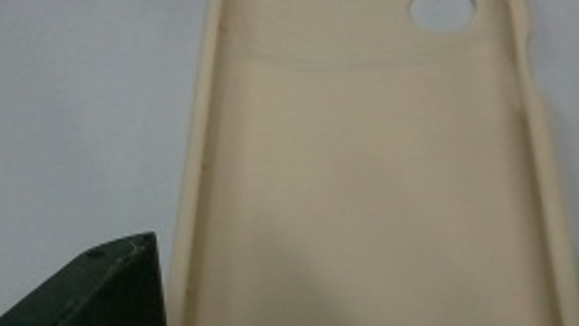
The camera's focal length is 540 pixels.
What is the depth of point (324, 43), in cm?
14.4
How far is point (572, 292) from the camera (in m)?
0.108
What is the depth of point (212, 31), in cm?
14.8
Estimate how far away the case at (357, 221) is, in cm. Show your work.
True size ~ 8.3 cm
Endpoints: (180, 221), (565, 221)
Size in the image = 565 - 180 = 385 px
Distance from the camera = focal length * true size / size in the image = 540 * 8.3 / 385 = 11.6 cm
